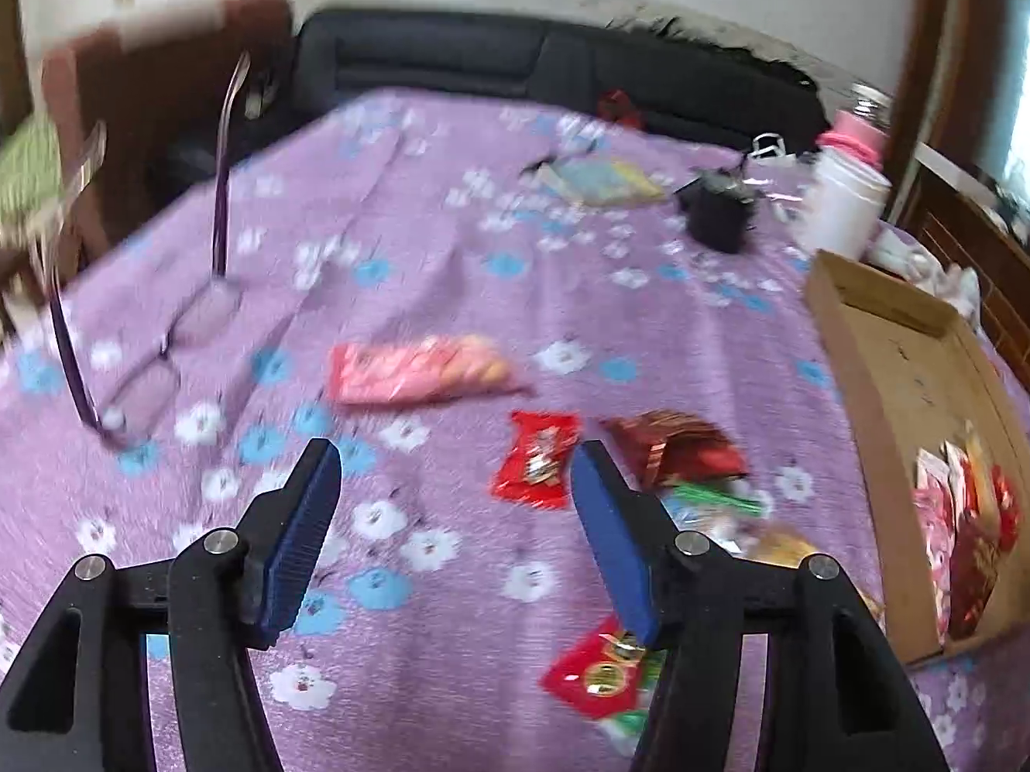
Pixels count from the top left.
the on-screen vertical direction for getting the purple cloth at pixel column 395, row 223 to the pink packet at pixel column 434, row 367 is down
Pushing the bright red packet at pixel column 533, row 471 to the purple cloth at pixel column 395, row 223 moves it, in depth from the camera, farther
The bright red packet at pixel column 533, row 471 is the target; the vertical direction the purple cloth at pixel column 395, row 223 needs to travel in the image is down.
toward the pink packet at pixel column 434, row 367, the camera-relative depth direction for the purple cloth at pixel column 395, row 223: closer
